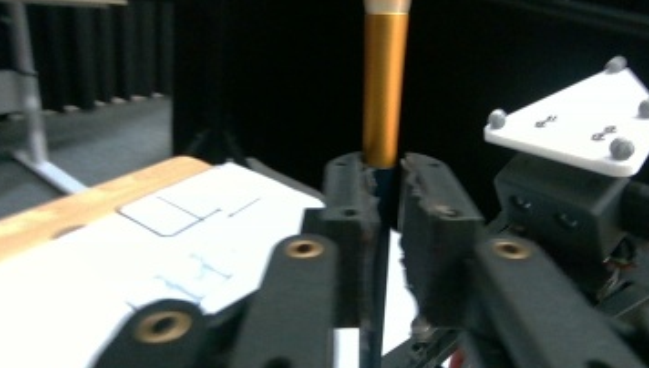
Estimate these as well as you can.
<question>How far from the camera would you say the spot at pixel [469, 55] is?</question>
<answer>Approximately 1066 mm.</answer>
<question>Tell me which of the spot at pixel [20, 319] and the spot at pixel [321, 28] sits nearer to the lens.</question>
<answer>Looks like the spot at pixel [20, 319].</answer>
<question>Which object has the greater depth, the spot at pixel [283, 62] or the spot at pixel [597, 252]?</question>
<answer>The spot at pixel [283, 62] is the farther one.</answer>
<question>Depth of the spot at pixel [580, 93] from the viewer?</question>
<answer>Close to 157 mm.</answer>
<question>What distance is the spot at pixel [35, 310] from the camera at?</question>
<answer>Around 359 mm.</answer>
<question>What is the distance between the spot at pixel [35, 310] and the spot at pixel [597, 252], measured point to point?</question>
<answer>Approximately 422 mm.</answer>
